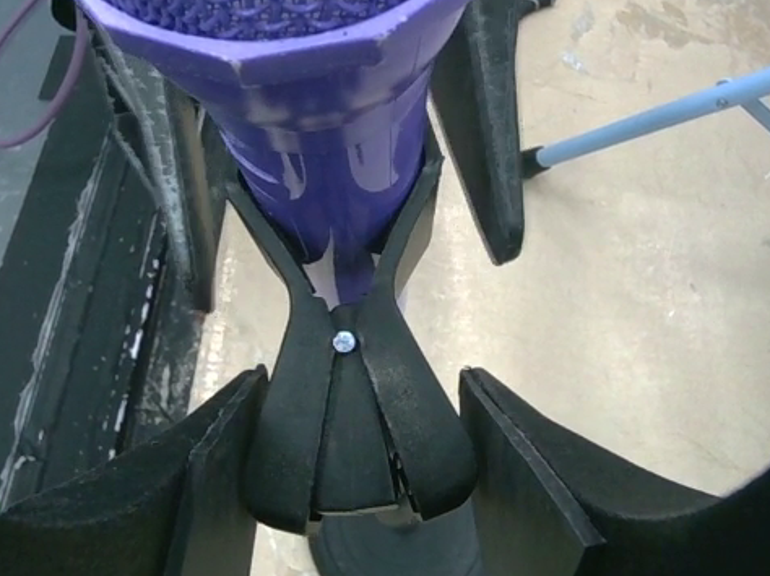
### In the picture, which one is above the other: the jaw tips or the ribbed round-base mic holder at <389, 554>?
the jaw tips

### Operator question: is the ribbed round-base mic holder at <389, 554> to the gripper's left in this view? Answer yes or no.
no

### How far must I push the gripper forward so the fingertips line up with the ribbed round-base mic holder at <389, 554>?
74 mm

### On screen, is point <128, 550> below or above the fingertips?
below

